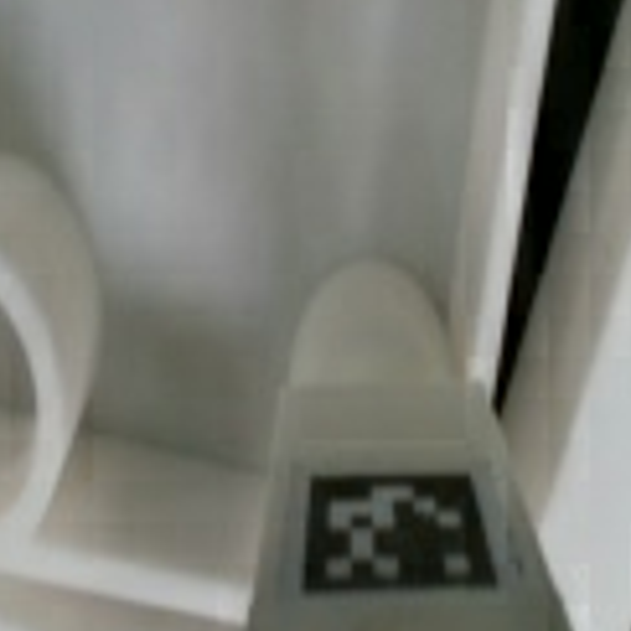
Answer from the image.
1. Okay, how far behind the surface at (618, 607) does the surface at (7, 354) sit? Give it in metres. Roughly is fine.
0.02
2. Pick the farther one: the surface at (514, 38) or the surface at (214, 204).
surface at (214, 204)
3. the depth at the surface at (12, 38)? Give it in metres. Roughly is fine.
0.15
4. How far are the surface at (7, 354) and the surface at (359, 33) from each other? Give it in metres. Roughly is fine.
0.07
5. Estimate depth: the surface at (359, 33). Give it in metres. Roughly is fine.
0.14
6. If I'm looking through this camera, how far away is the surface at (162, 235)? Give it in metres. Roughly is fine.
0.15
